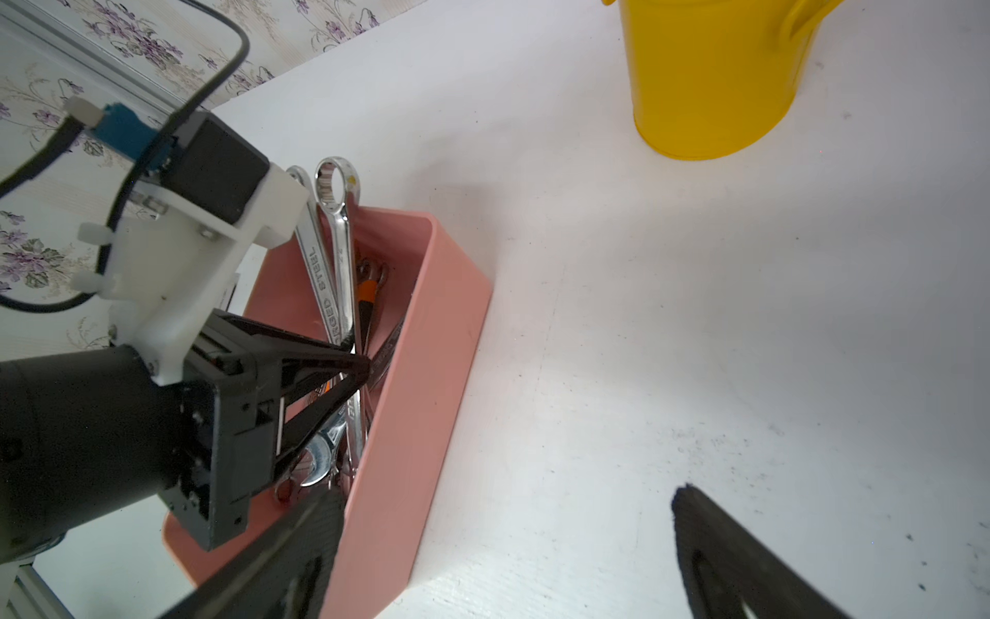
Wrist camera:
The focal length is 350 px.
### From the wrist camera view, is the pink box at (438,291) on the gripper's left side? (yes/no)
Yes.

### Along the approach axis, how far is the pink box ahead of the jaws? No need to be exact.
124 mm.

